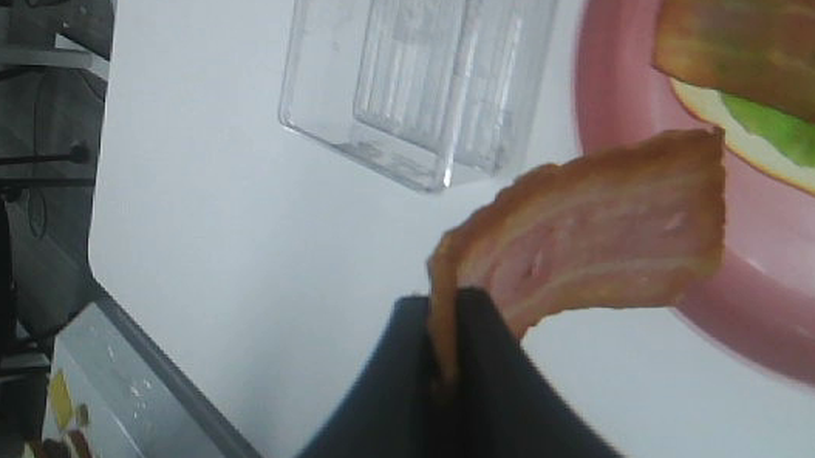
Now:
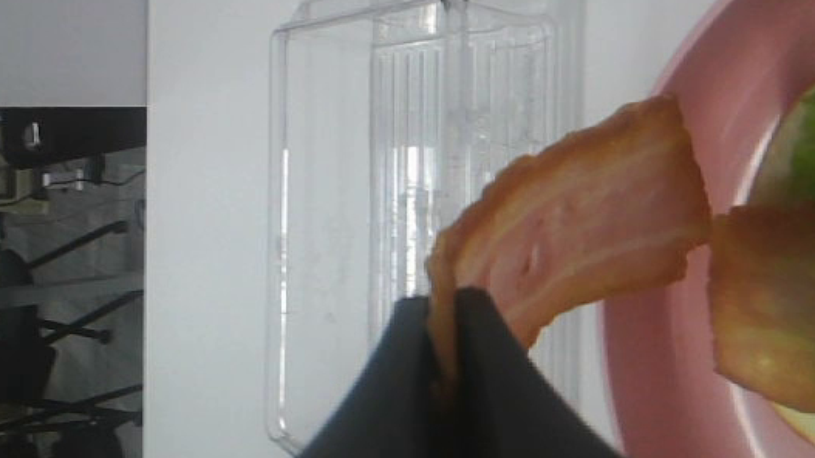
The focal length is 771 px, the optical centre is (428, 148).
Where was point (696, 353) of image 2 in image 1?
[628, 68]
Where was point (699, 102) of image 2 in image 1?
out of view
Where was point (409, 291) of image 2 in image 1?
[402, 33]
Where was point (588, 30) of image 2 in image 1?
out of view
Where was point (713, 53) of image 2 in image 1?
out of view
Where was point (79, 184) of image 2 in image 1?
out of view
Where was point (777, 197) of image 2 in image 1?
out of view
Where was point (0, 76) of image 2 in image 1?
out of view
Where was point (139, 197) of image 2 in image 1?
out of view
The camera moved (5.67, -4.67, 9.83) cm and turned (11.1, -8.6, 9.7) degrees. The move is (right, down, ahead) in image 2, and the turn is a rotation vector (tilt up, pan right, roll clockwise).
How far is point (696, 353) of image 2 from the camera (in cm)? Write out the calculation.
Same point in image 1: (628, 68)
Lens distortion: small
With the camera's turn undone = (628, 68) rotated by (-11.1, 8.6, -9.7) degrees = (751, 173)
Disparity in y = 173 - 353 = -180 px
Pixels from centre = 173 - 148 = 25 px
Depth = (focal length × move down - pixels from centre × move ahead) / disparity = (771 × (-4.67) - 25 × 9.83) / (-180) = (-3600.57 - 245.75) / (-180) = -3846.32 / (-180) = 21.4 cm
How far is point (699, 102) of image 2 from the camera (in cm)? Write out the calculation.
Same point in image 1: out of view, so can't triangulate
Depth by eye ≈ 20.4 cm
